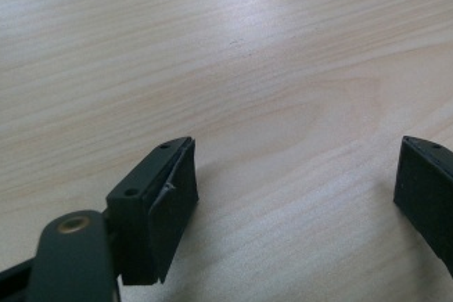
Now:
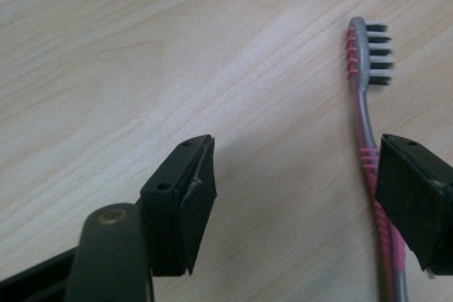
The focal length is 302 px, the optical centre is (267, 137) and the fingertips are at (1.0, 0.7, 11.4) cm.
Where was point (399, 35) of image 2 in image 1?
out of view
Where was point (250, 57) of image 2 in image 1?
out of view
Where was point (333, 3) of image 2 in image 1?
out of view
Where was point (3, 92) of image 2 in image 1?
[234, 103]
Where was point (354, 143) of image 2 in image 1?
out of view
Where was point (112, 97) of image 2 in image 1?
[332, 118]
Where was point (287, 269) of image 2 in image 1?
out of view
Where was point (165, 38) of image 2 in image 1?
[381, 76]
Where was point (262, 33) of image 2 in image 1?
out of view
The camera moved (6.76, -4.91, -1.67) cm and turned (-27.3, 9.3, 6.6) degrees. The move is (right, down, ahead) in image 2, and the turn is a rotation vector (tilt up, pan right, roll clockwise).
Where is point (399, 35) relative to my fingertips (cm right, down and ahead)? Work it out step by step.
Same point in image 1: out of view, so can't triangulate
Estimated depth ~ 14.3 cm
Right of the camera = (x - centre x) * depth / focal length = (399 - 267) * 14.3 / 302 = 6.3 cm
Down from the camera = (y - centre y) * depth / focal length = (35 - 137) * 14.3 / 302 = -4.8 cm
Offset = (right, down, depth) - fingertips = (6.3, -4.8, 14.3) - (1.0, 0.7, 11.4) = (5.3, -5.5, 2.9) cm
If I closed now, would that point be between the fingertips? no
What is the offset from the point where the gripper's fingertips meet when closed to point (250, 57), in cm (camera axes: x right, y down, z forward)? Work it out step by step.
Same point in image 1: out of view, so can't triangulate
Estimated depth ~ 13.3 cm
Right of the camera = (x - centre x) * depth / focal length = (250 - 267) * 13.3 / 302 = -0.7 cm
Down from the camera = (y - centre y) * depth / focal length = (57 - 137) * 13.3 / 302 = -3.5 cm
Offset = (right, down, depth) - fingertips = (-0.7, -3.5, 13.3) - (1.0, 0.7, 11.4) = (-1.7, -4.2, 1.9) cm
If I closed now, would that point be between the fingertips? no
